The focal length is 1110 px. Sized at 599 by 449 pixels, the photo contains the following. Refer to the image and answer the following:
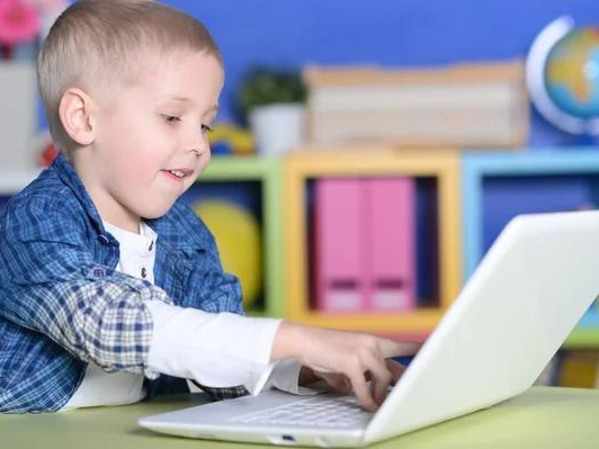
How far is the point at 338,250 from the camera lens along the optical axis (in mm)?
2687

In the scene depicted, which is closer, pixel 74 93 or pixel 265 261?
pixel 74 93

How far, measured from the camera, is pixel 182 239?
136cm

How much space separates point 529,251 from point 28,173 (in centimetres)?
212

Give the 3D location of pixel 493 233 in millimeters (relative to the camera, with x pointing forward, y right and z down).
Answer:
(3010, 528, 24)

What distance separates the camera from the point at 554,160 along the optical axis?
105 inches

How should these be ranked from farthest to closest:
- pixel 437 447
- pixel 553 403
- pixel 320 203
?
pixel 320 203
pixel 553 403
pixel 437 447

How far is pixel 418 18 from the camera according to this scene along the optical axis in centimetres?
297

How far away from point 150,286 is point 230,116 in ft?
6.62

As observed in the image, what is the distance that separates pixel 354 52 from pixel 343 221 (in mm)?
537

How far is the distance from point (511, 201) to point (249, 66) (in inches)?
31.4

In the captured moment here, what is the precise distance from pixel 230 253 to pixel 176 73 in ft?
5.03

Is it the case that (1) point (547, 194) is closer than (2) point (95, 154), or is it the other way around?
(2) point (95, 154)

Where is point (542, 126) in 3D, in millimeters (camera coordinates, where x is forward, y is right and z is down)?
(2953, 646, -261)

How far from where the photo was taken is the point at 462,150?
107 inches

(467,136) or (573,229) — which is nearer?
(573,229)

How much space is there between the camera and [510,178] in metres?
3.00

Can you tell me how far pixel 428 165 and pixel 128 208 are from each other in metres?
1.47

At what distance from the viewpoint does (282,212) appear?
269cm

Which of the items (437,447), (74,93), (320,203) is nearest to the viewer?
(437,447)

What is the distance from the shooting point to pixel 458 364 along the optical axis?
2.70 feet

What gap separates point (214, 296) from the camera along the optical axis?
1.35 metres

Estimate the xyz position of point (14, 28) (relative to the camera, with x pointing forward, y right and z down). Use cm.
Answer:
(283, -73, -50)
